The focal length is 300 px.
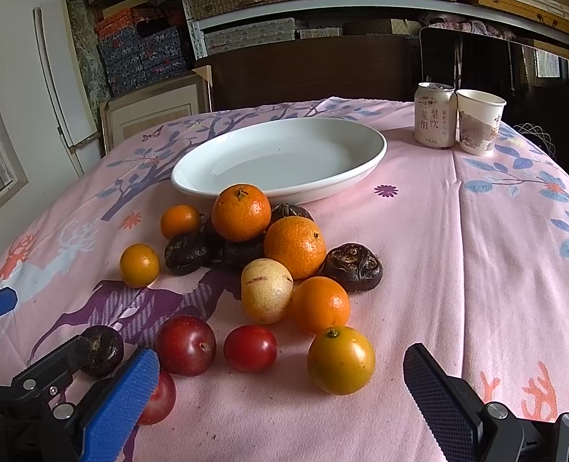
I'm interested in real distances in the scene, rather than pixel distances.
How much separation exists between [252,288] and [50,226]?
397mm

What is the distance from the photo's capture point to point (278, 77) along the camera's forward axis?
1130 mm

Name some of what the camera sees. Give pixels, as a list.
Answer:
- white plate (359, 163)

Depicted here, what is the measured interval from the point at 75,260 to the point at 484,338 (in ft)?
1.348

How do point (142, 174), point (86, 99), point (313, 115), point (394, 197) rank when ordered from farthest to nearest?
1. point (86, 99)
2. point (313, 115)
3. point (142, 174)
4. point (394, 197)

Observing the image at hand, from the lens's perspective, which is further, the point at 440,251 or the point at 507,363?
the point at 440,251

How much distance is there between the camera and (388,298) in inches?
7.84

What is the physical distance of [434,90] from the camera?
0.345 m

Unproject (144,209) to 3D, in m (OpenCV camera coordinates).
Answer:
(-0.177, -0.031, 0.358)

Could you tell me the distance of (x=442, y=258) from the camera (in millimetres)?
220

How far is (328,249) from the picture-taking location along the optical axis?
0.252 meters

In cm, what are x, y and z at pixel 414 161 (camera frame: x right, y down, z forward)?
(16.6, -9.2, 35.9)

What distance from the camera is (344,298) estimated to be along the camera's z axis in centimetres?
17.5

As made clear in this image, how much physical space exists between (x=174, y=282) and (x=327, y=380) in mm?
162

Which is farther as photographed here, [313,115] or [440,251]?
[313,115]

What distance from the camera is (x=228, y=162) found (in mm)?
410

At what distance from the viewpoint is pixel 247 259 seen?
0.754ft

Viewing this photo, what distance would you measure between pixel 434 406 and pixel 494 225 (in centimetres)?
23.0
